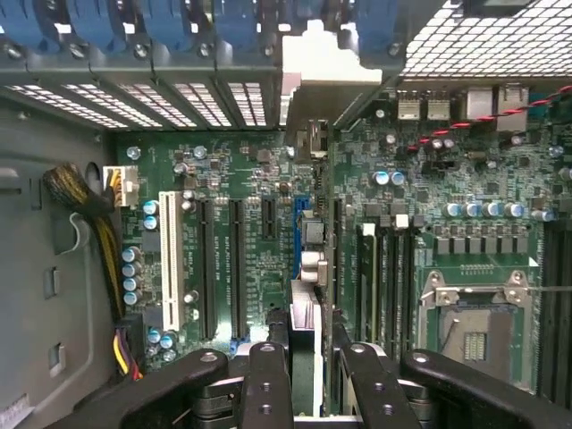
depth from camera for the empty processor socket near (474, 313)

9.0 in

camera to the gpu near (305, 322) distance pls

5.0 in

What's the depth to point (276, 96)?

5.8 in

